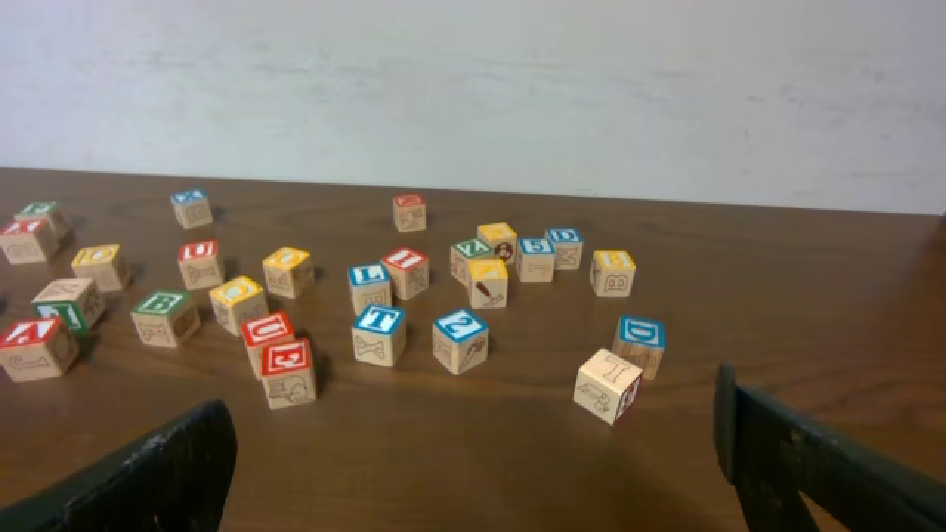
Question: is the cow cube at column 238, row 297 on the gripper's right side
Answer yes or no.
Answer: No

Question: Project the fingertip-to-small wooden letter cube at column 37, row 342 vector onto the approach axis: how long is it? (in centimetres)
Answer: 18.9 centimetres

Question: how far is the cow cube at column 238, row 297 in front of gripper along the direction its pointing
(in centimetres)
Answer: 24.1 centimetres

Question: side-to-side offset of the small wooden letter cube at column 37, row 342 from fingertips
(in centimetres)
Answer: Left by 28.5 centimetres

